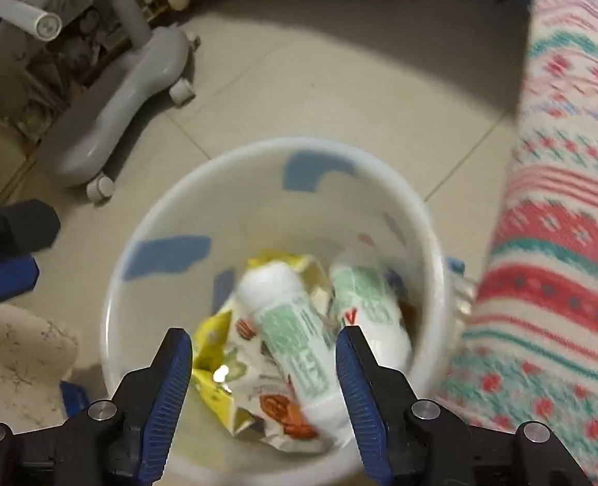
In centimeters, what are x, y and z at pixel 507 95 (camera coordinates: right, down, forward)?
(37.2, -25.1, 50.0)

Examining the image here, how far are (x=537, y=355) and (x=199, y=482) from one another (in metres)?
0.15

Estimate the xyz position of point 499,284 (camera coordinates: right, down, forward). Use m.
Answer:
(0.071, 0.015, 0.109)

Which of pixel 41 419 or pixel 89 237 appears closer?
pixel 41 419

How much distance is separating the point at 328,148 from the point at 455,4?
0.79m

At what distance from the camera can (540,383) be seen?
0.09 metres

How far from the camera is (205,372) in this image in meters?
0.21

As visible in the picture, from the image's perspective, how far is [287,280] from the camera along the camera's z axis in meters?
0.22

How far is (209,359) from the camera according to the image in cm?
21.3

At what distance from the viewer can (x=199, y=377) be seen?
20.4 centimetres

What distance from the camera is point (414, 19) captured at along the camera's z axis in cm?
68.2

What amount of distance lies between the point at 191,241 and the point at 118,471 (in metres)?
0.22

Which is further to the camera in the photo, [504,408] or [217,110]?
[217,110]

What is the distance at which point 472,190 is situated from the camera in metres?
0.46

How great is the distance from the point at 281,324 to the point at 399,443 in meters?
0.14

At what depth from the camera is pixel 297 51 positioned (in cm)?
78.5

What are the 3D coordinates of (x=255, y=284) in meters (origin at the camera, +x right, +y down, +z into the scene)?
(-0.027, 0.026, 0.216)

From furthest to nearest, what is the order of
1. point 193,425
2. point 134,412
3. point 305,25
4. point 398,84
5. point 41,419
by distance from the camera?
point 305,25, point 398,84, point 41,419, point 193,425, point 134,412

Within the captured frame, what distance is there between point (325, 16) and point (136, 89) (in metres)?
0.57

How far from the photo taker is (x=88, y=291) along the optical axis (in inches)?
26.35

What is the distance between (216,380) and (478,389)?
15.6 centimetres

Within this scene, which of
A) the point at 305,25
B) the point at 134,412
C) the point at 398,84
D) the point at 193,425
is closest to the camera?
the point at 134,412

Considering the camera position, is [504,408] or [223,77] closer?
[504,408]
